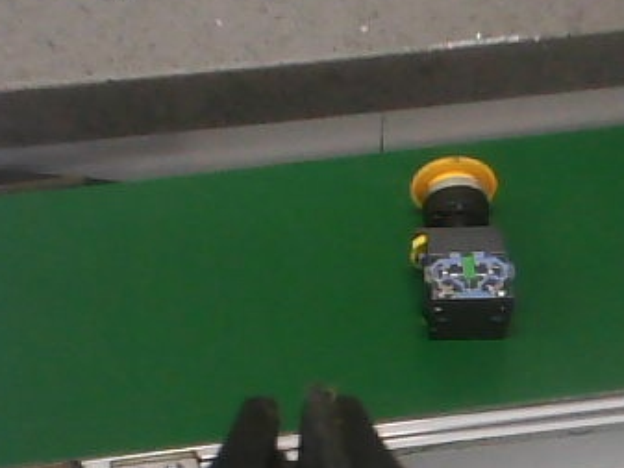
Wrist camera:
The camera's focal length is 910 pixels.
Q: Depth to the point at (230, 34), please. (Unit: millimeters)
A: Around 477 millimeters.
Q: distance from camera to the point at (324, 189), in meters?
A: Around 0.435 meters.
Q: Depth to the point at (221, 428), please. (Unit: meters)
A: Around 0.352 meters.
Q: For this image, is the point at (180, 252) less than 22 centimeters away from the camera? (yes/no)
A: No.
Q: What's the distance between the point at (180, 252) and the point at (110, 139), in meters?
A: Around 0.104 meters.
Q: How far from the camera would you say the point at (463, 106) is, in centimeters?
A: Around 49.3 centimeters.
